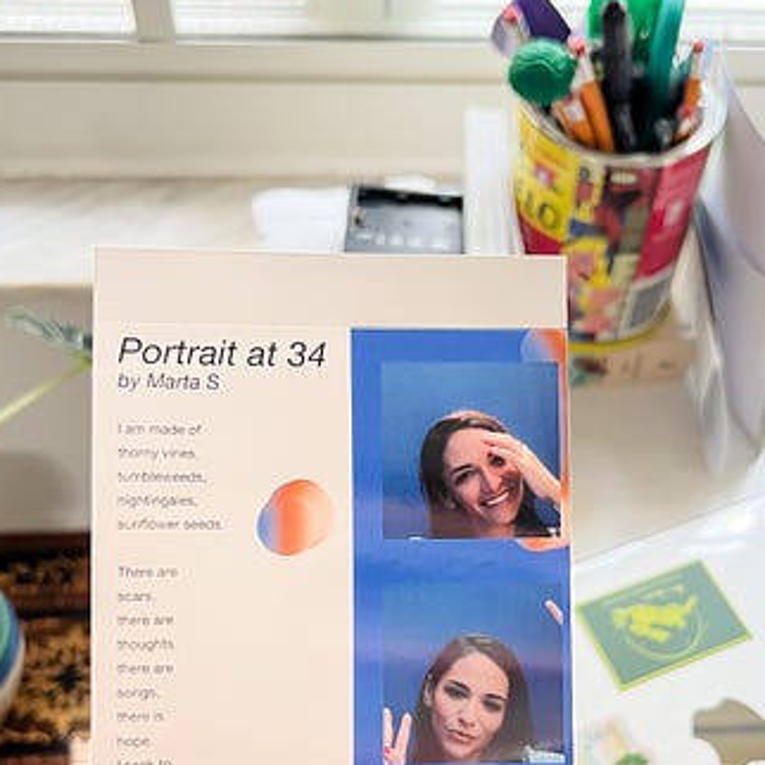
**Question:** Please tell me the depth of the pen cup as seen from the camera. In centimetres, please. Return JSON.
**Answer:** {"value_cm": 108.8}

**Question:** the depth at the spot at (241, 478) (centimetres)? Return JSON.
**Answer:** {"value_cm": 83.4}

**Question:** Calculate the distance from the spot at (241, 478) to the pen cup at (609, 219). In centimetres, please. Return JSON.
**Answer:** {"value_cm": 33.3}

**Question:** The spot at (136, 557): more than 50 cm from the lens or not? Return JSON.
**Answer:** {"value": true}

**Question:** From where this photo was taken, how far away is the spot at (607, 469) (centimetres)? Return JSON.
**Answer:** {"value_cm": 118.7}

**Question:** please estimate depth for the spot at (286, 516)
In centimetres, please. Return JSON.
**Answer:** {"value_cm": 83.9}

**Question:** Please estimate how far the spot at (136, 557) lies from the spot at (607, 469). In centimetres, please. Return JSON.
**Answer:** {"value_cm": 41.7}

